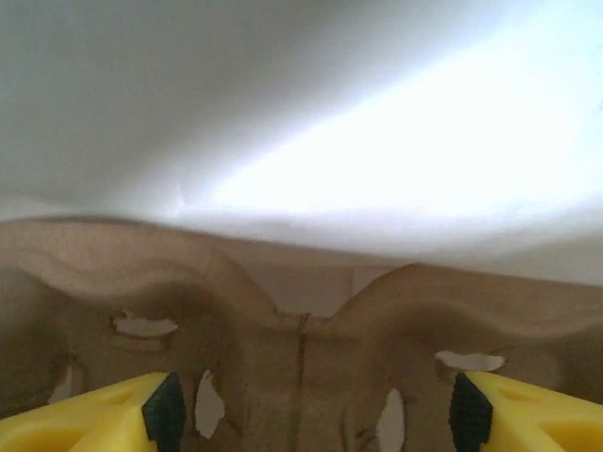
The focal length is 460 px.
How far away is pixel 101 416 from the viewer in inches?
2.84

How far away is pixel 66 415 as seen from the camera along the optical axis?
2.89 inches

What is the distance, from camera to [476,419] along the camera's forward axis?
3.16 inches

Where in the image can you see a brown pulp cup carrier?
(308, 332)

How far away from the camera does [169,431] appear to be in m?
0.087

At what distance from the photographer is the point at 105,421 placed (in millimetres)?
71

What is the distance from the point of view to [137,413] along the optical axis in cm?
7.4

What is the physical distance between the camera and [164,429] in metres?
0.084

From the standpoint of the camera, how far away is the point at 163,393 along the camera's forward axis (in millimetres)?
84

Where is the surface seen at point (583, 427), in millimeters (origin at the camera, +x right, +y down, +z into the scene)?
(44, 31, 69)
